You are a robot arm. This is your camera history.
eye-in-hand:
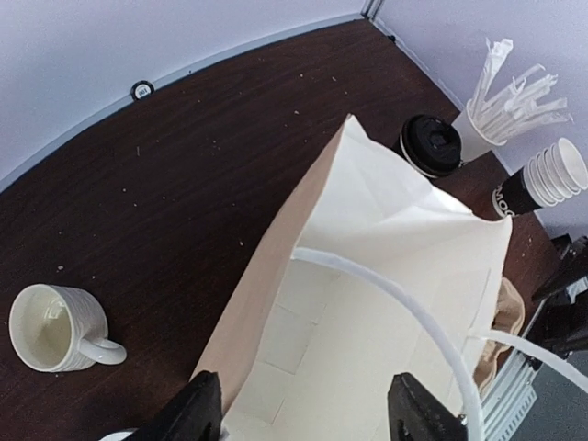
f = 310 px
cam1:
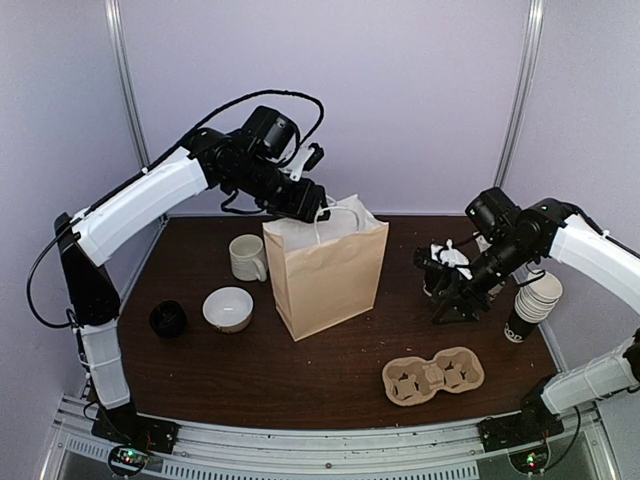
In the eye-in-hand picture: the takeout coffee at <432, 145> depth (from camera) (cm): 34.5
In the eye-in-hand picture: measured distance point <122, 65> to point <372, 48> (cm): 47.6
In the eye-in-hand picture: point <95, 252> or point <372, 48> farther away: point <372, 48>
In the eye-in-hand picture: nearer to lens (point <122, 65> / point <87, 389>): point <87, 389>
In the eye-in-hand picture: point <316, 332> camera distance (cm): 35.0
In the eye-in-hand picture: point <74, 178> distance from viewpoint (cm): 35.6
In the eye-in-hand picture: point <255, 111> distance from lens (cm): 44.6
